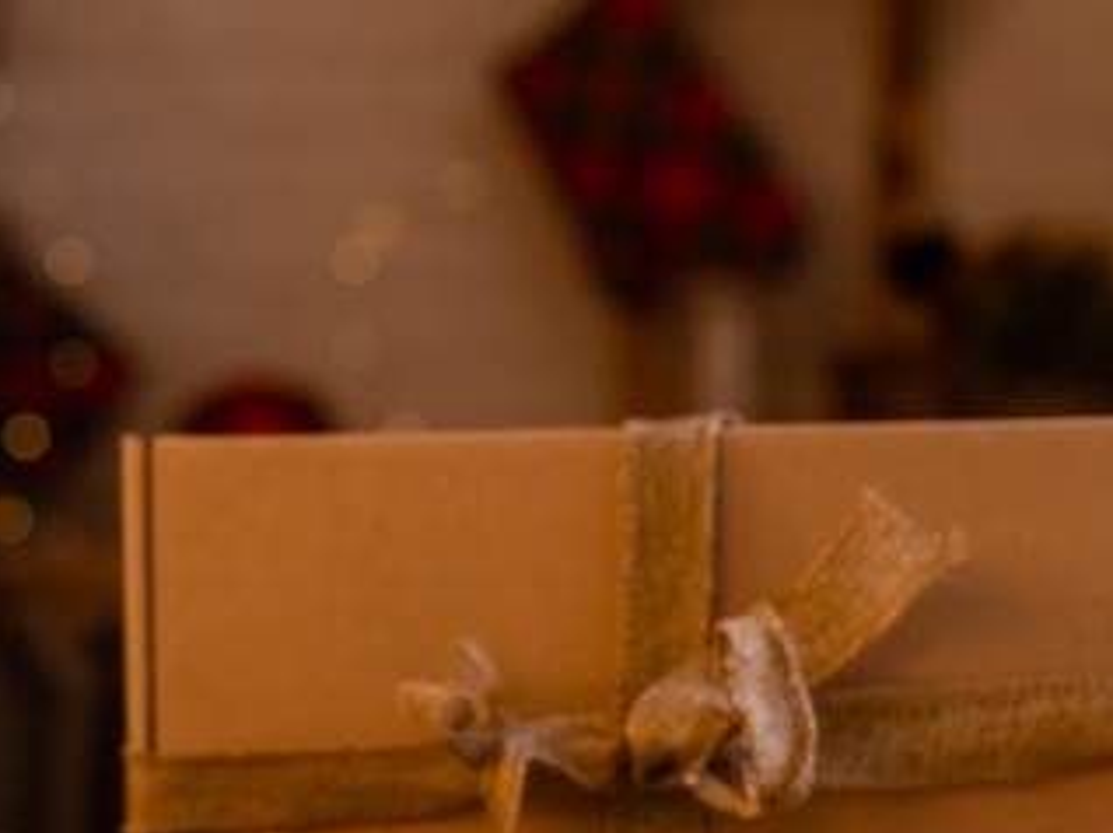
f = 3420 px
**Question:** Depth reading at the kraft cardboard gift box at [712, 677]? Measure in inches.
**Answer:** That's 35.0 inches.

